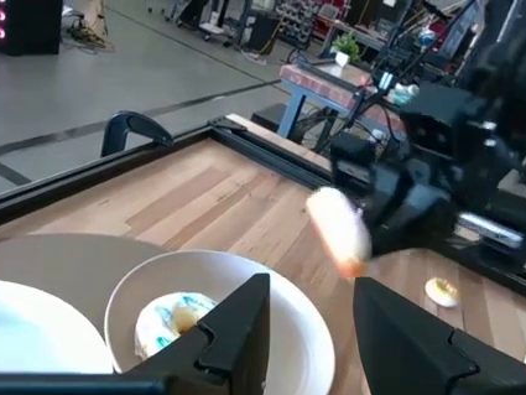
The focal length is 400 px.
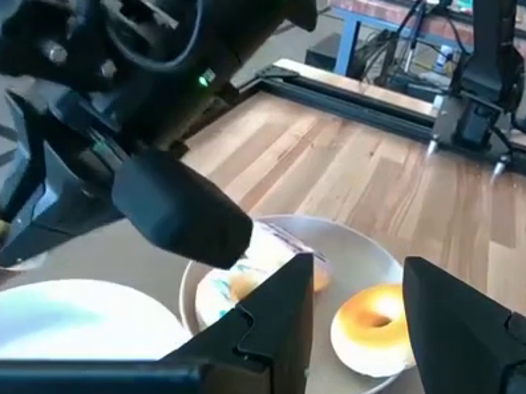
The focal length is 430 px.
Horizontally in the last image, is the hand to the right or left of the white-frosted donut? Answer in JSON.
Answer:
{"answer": "left"}
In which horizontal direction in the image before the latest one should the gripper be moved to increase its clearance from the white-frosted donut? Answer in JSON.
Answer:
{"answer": "right"}
